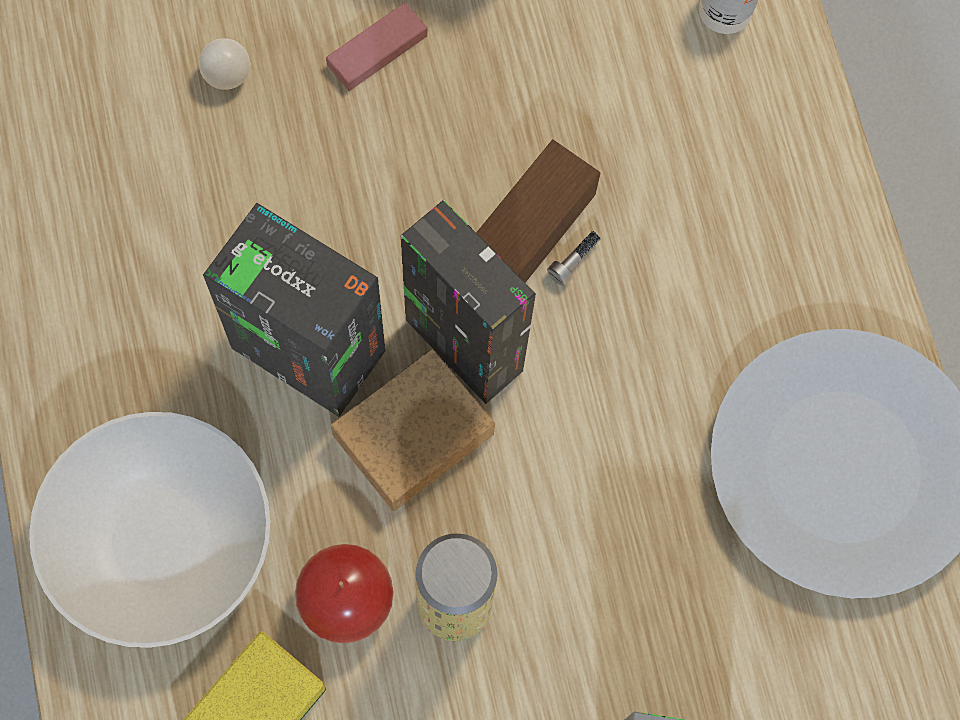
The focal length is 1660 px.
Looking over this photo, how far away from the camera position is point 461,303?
109.2 cm

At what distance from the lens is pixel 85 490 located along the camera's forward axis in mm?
1196

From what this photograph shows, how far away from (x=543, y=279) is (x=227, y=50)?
302 millimetres

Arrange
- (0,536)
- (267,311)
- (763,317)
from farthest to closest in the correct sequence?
(0,536)
(763,317)
(267,311)

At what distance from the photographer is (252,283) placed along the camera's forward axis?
1096 millimetres

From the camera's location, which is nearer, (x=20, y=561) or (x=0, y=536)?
(x=20, y=561)

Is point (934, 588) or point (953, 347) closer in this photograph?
point (934, 588)

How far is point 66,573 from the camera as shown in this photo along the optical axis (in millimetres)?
1171

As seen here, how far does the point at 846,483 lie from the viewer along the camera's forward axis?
4.027 ft

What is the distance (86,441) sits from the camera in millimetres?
1178

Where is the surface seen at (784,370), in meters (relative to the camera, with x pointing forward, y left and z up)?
(1.241, -0.228, -0.008)

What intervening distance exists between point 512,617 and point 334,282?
28.4cm

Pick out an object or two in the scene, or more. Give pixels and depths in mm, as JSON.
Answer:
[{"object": "plate", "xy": [842, 463], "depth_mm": 1232}, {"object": "bolt", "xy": [572, 260], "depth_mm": 1264}]

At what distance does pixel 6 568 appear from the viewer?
6.520ft

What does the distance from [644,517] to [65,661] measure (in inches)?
16.91

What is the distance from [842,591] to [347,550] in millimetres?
355

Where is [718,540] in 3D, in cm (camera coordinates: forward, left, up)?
(121.7, -17.5, -13.3)

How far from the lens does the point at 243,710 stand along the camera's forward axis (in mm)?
1138
